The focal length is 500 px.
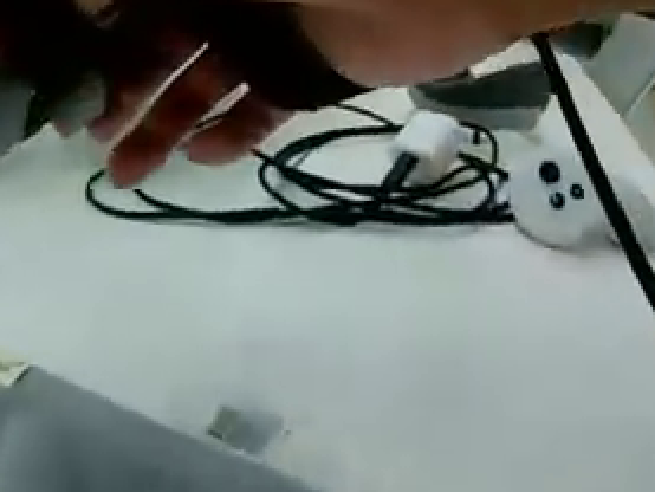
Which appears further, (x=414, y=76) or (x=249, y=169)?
(x=249, y=169)

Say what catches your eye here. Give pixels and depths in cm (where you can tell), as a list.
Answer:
- coiled black cable (318, 178)
- white controller (578, 202): 29.7 cm
- white worktop (507, 391): 20.0 cm

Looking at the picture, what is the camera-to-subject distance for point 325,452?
0.170 m

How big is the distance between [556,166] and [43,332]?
1.038 ft

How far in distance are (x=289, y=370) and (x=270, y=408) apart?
2.2cm

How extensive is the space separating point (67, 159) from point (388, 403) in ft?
1.205

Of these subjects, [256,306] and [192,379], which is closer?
[192,379]

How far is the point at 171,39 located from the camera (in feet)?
0.455

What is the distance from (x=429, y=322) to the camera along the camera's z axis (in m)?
0.236

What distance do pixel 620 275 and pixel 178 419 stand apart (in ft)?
0.911

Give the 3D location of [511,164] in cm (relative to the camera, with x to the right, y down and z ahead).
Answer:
(16.0, -7.6, 41.8)

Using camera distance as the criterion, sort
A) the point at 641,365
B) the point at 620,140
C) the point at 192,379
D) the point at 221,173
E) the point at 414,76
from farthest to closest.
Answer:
the point at 620,140, the point at 221,173, the point at 641,365, the point at 192,379, the point at 414,76

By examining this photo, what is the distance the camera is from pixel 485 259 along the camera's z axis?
28.9 cm

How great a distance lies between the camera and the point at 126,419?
0.177 metres

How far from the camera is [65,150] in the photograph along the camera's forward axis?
42.8 centimetres

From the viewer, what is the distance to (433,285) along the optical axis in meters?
0.263

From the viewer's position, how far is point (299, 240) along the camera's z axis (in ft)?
0.963

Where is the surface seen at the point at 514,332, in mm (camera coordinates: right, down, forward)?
(93, 40, 234)
